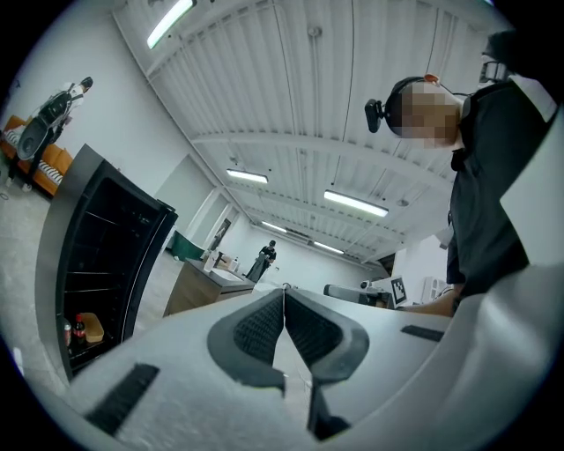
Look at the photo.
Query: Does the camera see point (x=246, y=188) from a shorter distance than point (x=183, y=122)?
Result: no
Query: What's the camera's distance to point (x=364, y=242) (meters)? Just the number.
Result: 3.96
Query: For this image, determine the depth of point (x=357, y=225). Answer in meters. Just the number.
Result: 3.05
